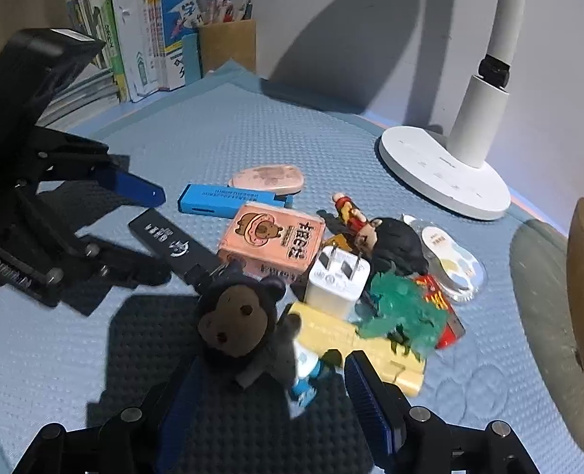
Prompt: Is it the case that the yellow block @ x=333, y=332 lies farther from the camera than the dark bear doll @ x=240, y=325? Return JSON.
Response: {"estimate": true}

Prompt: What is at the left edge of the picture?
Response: a black robot gripper

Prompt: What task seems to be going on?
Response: A robot seems to be picking up small items from a pile on a table.

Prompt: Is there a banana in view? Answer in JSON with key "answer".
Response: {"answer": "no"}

